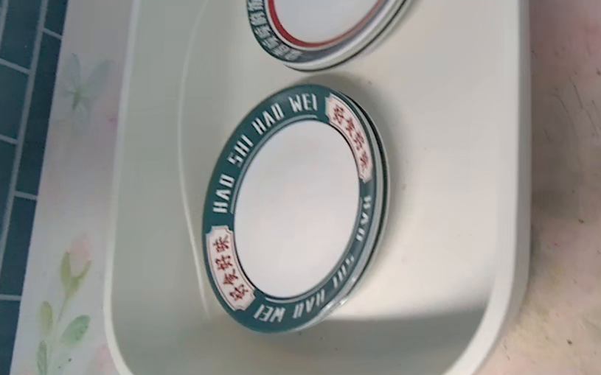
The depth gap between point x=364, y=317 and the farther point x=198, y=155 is 11.8 cm.
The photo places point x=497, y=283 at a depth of 21.1 cm.
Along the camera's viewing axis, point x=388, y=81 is 39.6 cm out.
